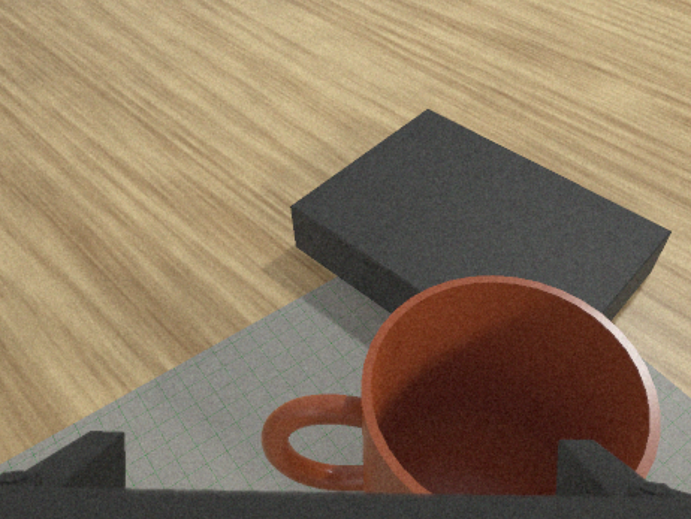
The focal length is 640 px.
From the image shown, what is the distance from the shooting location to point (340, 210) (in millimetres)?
338

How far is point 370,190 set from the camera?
0.348 m

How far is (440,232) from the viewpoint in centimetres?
32.5

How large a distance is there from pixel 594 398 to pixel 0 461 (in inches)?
10.02

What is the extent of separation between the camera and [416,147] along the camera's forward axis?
14.62 inches

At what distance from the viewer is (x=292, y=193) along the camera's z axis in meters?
0.399

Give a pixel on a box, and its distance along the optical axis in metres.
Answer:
(470, 222), 0.329 metres

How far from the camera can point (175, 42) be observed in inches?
20.54

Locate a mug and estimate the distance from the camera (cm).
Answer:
(480, 395), 27.9 cm

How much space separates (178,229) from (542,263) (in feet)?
0.682

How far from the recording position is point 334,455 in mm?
281

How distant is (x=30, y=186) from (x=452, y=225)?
267 millimetres

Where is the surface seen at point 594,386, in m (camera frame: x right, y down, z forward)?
(0.090, 0.046, 0.225)

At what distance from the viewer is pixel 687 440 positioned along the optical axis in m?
0.279

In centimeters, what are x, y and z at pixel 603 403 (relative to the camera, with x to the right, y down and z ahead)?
(9.2, 5.1, 22.2)
